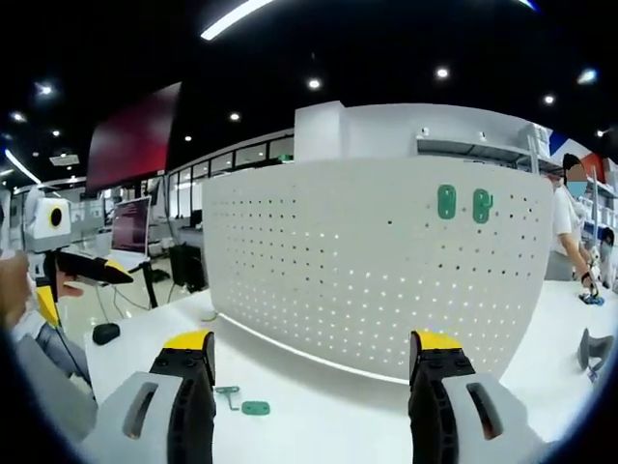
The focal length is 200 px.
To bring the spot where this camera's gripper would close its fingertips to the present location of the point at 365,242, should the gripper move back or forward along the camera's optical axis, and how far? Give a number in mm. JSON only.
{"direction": "forward", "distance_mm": 155}

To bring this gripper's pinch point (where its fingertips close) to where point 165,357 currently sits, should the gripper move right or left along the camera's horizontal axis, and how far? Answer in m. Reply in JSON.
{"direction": "left", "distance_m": 0.081}

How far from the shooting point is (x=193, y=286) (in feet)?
7.382

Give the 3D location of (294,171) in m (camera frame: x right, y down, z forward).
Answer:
(-0.030, -0.111, 0.322)

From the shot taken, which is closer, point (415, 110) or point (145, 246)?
point (145, 246)

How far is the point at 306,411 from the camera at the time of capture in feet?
0.764

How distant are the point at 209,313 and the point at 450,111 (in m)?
3.213

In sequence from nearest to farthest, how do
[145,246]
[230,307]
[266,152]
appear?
[230,307] → [145,246] → [266,152]

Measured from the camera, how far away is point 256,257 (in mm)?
392

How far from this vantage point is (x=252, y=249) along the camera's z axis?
39.5 centimetres

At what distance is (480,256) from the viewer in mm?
202

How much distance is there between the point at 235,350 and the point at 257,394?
13.7 cm

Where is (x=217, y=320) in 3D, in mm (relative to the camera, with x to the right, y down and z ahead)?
(-256, 221, 482)

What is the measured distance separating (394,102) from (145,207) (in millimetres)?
2986

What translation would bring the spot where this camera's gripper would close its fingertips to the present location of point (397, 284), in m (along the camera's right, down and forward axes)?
(0.109, 0.009, 0.139)

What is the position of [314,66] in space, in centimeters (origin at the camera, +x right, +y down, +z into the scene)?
(2.9, -227.6, 197.5)

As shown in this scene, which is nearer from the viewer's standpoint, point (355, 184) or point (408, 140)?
point (355, 184)

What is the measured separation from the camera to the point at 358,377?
30.5 cm

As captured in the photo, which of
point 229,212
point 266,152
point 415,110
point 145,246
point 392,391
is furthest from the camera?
point 266,152

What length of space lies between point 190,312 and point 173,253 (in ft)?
7.447

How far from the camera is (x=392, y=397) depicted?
0.804ft

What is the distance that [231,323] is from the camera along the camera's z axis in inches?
18.74

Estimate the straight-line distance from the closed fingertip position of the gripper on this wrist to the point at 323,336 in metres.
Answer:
0.248

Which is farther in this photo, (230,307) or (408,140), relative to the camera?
(408,140)

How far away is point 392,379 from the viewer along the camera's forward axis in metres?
0.285

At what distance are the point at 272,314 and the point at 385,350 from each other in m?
0.233

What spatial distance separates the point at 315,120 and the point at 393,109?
112.0cm
